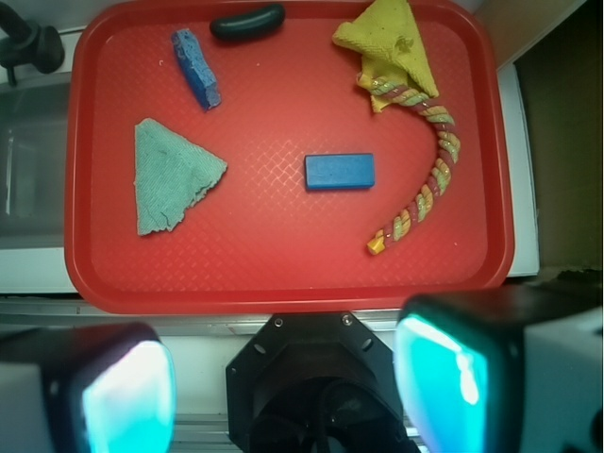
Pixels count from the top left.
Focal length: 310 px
(1) What's the distance to the light blue-grey cloth at pixel <173, 176> from the camera position, in millimeters? Reply in plain English.
Solution: It's roughly 288 millimeters from the lens.
(2) So how far away from us is the yellow cloth at pixel <388, 42> in this picture, in millimeters? Reply in plain English.
Solution: 263 millimeters or so.
(3) Depth reading at the blue block at pixel <340, 172>, in millimeters? Reply in plain English.
Solution: Roughly 277 millimeters.
(4) am i right that the surface at <314, 336> is further from camera than the surface at <519, 110>
(yes/no)
Solution: No
